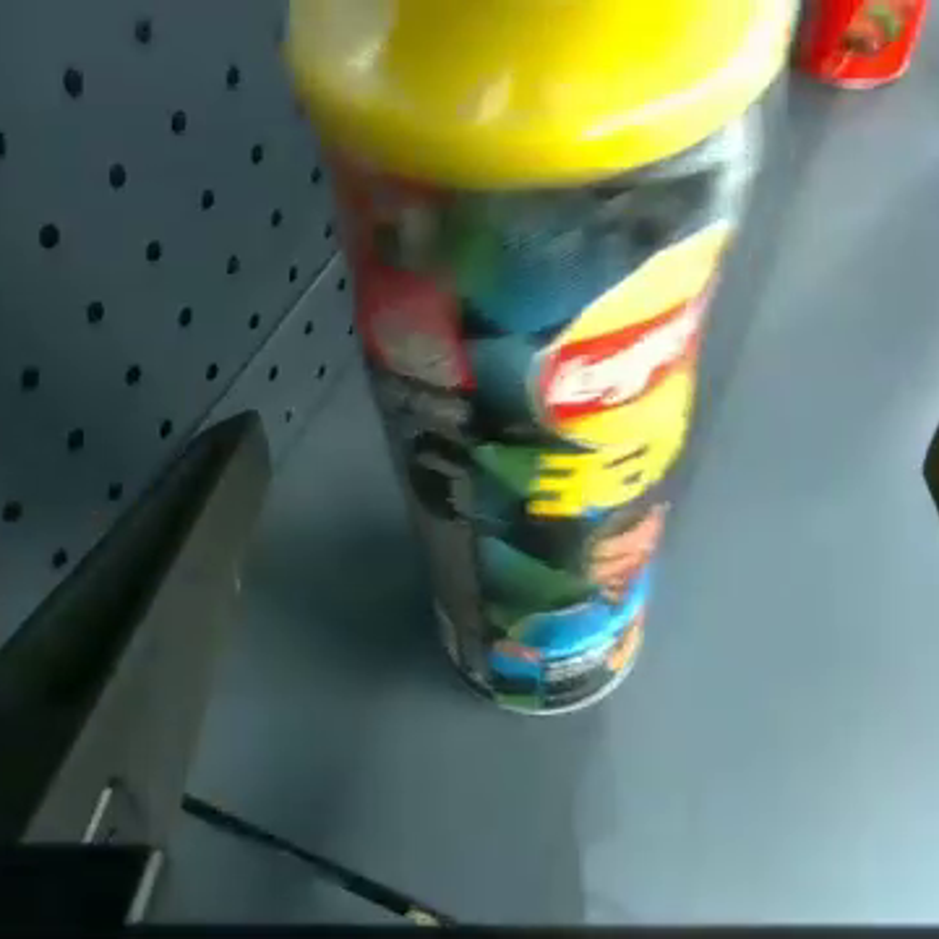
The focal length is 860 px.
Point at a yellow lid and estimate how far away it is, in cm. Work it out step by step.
Pixel: (478, 92)
Endpoints: (301, 93), (757, 93)
Size in pixels = 757 - 301 = 456 px
Physical size ≈ 6.4 cm
Distance = focal length × physical size / size in pixels = 860 × 6.4 / 456 = 12.1 cm
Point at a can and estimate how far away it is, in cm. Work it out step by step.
Pixel: (867, 48)
Endpoints: (804, 44), (916, 44)
Size in pixels = 916 - 804 = 112 px
Physical size ≈ 5.9 cm
Distance = focal length × physical size / size in pixels = 860 × 5.9 / 112 = 45.3 cm
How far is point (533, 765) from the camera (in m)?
0.266
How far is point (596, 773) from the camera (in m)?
0.264
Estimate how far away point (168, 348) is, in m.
0.260
